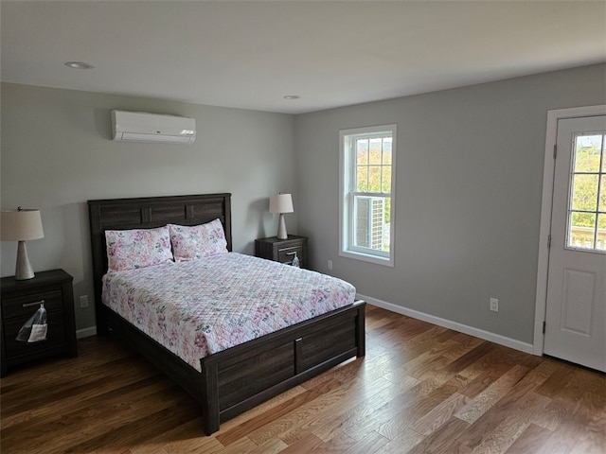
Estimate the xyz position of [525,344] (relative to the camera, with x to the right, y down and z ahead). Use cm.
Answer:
(189, 100, 344)

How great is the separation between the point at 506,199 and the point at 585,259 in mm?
740

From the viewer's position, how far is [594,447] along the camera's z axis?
2.28 m

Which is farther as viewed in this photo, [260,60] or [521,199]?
[521,199]

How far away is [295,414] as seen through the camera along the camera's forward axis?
8.60ft

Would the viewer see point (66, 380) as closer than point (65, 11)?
No

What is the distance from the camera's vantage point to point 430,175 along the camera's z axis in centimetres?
397

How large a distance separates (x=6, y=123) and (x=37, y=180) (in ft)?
1.65

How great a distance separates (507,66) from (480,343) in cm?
232

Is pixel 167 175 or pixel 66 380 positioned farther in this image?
pixel 167 175

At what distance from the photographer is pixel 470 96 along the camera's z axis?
3.59m

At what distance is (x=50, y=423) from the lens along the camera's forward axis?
2.54m

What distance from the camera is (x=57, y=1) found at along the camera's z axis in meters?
1.77

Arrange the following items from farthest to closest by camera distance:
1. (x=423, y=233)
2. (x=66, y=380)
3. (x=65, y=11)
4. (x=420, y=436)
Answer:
1. (x=423, y=233)
2. (x=66, y=380)
3. (x=420, y=436)
4. (x=65, y=11)

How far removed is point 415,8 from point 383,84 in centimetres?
169

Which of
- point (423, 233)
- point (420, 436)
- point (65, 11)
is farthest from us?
point (423, 233)

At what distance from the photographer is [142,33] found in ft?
7.07

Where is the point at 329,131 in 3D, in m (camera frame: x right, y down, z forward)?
(0.33, -1.16, 4.92)

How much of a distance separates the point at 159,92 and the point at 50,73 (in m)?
0.92

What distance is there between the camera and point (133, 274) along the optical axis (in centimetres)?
362

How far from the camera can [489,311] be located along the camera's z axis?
3652 mm

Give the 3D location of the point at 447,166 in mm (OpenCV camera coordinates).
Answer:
(1368, -570, 3830)

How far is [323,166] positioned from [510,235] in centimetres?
238
